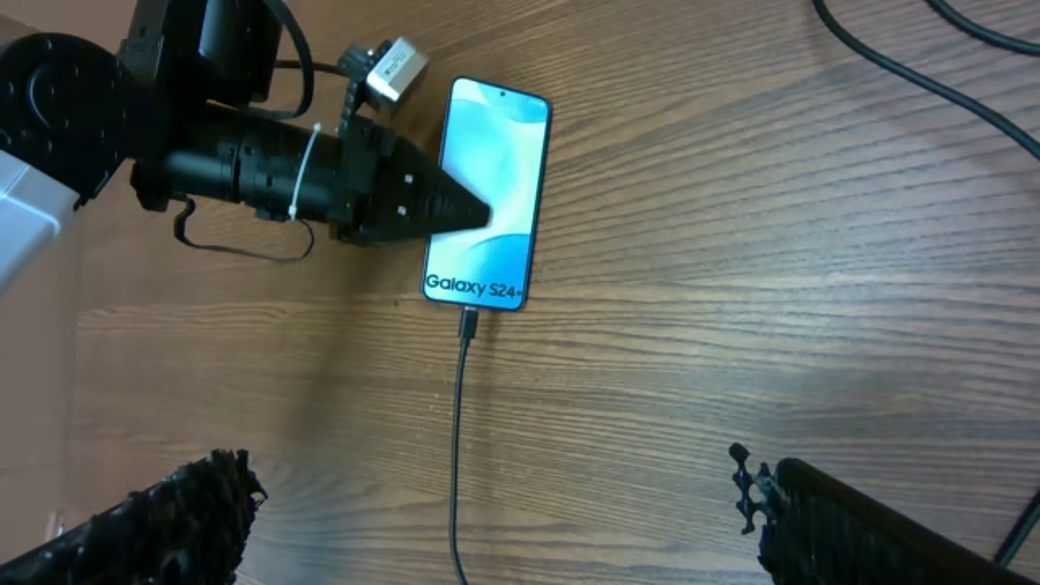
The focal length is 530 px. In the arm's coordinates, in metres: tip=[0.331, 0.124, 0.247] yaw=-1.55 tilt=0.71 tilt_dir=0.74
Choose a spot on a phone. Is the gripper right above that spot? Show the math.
Phone: at (496, 124)
Going straight down, the gripper lands at: (729, 380)
Error right in the picture ≈ -0.147 m
Error up in the picture ≈ 0.177 m
Picture right, in the arm's axes = (cos(yaw), sin(yaw)) = (cos(-1.55), sin(-1.55)) = (0.021, -1.000)
Picture up, in the arm's axes = (-sin(yaw), cos(yaw)) = (1.000, 0.021)
Move = error right × picture right + error up × picture up = -0.147 × (0.021, -1.000) + 0.177 × (1.000, 0.021) = (0.174, 0.151) m
New position = tip + move = (0.331, 0.124) + (0.174, 0.151) = (0.505, 0.275) m
Distance to move = √(0.174² + 0.151²) = 0.230 m
Lined up (within 0.02 m)? 0.230 ≥ 0.02, so no
